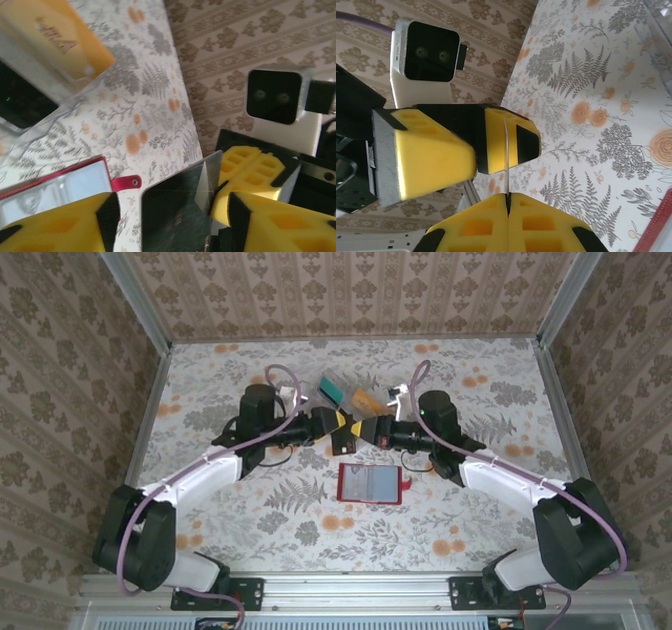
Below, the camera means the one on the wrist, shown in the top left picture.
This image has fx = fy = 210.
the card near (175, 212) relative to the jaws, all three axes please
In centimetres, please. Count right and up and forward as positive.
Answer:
+0.1, -0.4, -0.3
